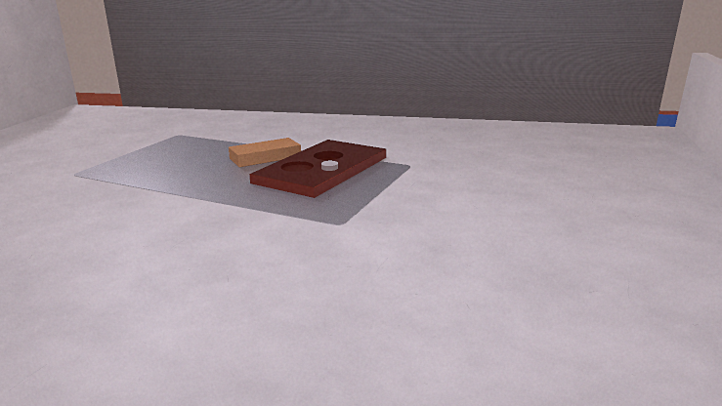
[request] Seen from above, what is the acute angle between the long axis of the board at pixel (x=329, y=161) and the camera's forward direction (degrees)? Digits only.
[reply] 31
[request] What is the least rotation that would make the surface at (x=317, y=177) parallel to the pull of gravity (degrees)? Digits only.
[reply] 90
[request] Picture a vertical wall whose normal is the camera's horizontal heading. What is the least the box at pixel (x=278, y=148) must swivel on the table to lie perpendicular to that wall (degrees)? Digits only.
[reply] 61
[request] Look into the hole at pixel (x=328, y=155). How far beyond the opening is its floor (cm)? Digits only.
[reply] 1.0
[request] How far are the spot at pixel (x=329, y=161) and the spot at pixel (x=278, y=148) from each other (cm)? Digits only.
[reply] 10.1
